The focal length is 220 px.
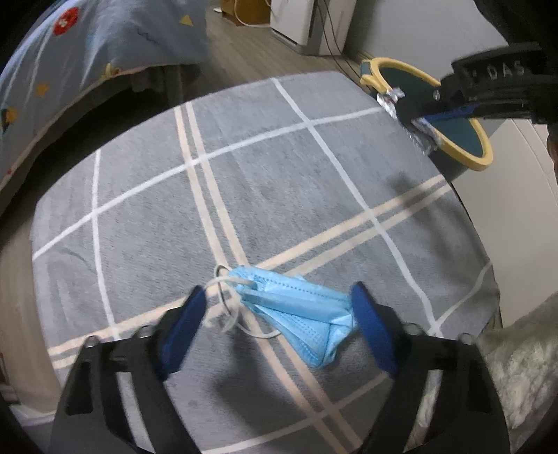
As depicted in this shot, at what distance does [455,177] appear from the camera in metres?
0.248

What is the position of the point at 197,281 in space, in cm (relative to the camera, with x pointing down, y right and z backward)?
(3.8, -6.2, -15.2)

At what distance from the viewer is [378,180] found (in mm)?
193

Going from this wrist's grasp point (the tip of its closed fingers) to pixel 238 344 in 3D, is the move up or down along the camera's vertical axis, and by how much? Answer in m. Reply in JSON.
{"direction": "down", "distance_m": 0.047}

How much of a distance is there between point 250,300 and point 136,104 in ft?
2.633

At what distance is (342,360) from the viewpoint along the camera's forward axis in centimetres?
13.5

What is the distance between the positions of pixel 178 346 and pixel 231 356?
7.5 centimetres

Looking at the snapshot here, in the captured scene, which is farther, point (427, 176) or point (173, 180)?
point (427, 176)

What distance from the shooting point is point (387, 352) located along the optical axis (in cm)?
6.6

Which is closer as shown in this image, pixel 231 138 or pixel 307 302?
pixel 307 302

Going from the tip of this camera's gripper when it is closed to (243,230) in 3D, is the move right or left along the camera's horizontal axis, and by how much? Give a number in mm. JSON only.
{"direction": "left", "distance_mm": 28}

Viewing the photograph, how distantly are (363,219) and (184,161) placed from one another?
17.6cm

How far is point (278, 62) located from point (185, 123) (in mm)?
725

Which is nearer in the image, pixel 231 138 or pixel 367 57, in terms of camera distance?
pixel 231 138

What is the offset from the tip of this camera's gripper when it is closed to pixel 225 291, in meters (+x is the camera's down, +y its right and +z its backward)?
(0.010, -0.040, -0.020)

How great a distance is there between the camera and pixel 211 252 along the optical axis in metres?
0.161

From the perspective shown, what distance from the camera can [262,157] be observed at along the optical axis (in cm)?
19.4

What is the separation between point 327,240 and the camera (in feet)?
0.555

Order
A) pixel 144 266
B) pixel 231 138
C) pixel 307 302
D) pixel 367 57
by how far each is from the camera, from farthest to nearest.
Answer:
1. pixel 367 57
2. pixel 231 138
3. pixel 144 266
4. pixel 307 302

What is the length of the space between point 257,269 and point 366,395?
137 millimetres

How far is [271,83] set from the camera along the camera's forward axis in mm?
237

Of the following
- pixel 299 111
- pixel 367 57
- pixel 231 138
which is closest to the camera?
pixel 231 138

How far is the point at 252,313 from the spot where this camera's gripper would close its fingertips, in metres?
0.036

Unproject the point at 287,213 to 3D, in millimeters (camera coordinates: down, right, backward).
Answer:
(-14, 7, -176)

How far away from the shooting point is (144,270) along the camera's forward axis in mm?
150

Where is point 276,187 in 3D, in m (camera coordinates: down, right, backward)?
(-0.037, -0.002, -0.183)

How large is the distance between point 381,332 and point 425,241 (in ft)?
0.468
